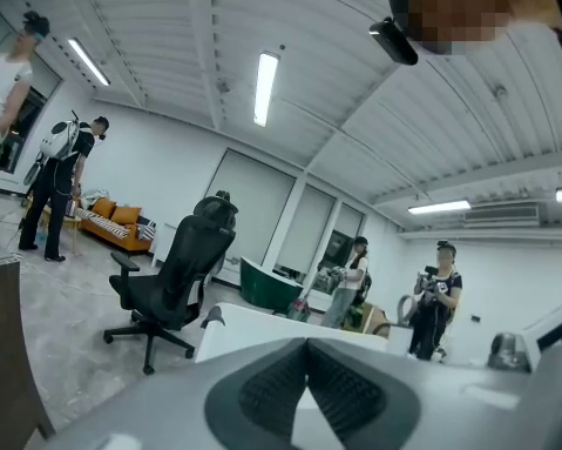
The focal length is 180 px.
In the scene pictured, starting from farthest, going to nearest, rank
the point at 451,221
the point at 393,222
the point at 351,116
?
the point at 393,222 → the point at 451,221 → the point at 351,116

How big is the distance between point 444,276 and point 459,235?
2.104m

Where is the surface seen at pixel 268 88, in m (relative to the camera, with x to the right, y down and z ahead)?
(-0.165, -1.454, 1.693)

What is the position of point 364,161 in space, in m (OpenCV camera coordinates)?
(1.333, -1.073, 2.670)

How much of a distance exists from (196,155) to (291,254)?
105.24 inches

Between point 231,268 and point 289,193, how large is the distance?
6.027ft

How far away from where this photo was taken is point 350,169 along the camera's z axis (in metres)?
3.065

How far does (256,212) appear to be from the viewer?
343.8cm

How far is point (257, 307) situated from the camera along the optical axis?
2553 mm

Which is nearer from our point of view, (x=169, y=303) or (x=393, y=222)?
(x=169, y=303)

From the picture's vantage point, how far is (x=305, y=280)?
3.491 meters

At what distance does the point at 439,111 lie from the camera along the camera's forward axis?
1255 mm

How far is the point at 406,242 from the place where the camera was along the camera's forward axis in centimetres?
390.9

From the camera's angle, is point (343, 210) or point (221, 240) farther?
point (343, 210)

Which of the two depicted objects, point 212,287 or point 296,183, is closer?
point 212,287

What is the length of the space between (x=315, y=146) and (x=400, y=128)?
4.626 feet

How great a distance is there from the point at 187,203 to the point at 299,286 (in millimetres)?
2502

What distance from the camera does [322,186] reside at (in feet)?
12.023

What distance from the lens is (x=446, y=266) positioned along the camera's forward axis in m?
1.219

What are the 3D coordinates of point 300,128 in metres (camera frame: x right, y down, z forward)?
(0.279, -1.489, 2.591)

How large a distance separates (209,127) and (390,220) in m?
4.377

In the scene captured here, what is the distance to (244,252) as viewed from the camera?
3.346m

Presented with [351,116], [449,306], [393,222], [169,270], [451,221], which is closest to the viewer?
[169,270]
